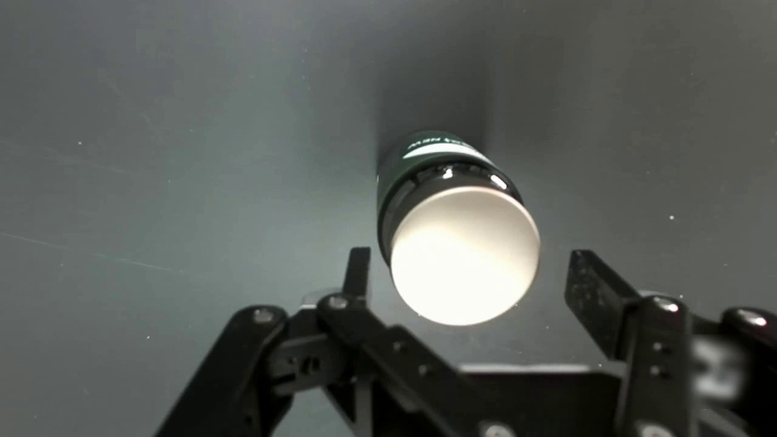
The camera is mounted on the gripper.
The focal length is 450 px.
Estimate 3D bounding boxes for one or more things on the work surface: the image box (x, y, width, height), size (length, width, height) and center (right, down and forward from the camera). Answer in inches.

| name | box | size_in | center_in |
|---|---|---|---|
| dark bottle with white cap | [378, 131, 162, 194] | [2.4, 2.2, 4.4] | [1.0, -0.3, 8.6] |

